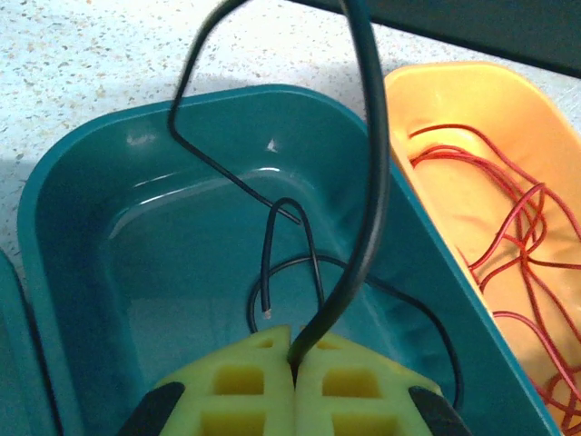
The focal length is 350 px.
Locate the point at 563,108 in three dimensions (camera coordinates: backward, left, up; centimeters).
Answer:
(-39.2, -30.6, 12.2)

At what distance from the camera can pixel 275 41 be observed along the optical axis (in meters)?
0.302

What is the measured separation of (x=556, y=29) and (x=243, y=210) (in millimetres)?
409

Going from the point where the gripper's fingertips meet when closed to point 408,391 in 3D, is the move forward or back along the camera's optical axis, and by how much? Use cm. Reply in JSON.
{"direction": "back", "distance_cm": 3.2}

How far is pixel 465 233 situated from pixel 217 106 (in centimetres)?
20.2

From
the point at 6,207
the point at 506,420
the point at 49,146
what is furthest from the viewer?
the point at 49,146

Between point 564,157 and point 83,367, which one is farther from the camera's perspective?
point 564,157

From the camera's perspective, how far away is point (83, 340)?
0.132 meters

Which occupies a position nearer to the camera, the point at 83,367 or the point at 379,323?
the point at 83,367

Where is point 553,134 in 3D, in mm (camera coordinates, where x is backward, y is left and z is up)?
(-261, -196, 62)

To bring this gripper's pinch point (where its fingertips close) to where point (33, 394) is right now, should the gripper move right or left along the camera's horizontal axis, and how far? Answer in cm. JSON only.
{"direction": "left", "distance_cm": 7.8}

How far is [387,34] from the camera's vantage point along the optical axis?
35.4cm

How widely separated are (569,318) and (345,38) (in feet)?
0.967

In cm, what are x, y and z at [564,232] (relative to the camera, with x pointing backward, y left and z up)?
(-26.7, -20.9, -1.2)

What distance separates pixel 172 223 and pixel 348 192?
105 millimetres

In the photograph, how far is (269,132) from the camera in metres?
0.205

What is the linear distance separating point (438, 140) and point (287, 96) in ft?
0.552

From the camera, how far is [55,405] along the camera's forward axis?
0.107 metres

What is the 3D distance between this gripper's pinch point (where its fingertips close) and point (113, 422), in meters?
0.089

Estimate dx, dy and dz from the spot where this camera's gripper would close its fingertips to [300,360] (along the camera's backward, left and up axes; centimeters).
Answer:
(2.2, -0.1, 0.6)

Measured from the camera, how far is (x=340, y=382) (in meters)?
0.071

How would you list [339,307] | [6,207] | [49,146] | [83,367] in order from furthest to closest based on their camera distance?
[49,146] → [6,207] → [83,367] → [339,307]

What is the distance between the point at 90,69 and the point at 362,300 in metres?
0.236

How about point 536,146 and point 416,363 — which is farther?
point 536,146

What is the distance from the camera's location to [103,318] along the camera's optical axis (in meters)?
0.166

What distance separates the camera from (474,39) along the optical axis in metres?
0.386

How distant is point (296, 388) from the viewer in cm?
6.3
